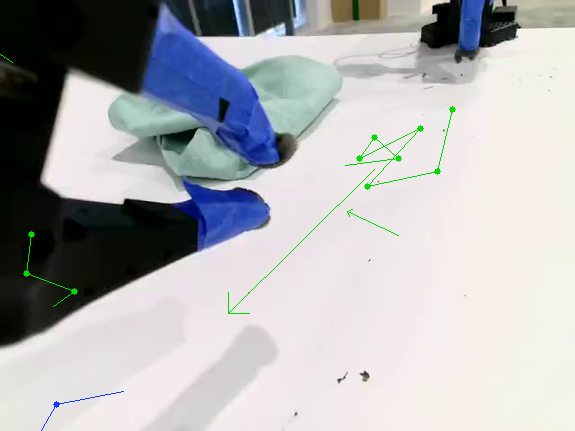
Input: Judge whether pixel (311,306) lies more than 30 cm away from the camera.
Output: No
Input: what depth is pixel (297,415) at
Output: 12.1 cm
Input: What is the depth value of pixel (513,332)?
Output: 14.0 cm
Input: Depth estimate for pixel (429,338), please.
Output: 14.0 cm
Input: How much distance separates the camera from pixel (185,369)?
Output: 13.7 cm
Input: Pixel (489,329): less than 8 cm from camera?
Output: No
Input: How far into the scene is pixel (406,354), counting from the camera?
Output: 13.5 cm
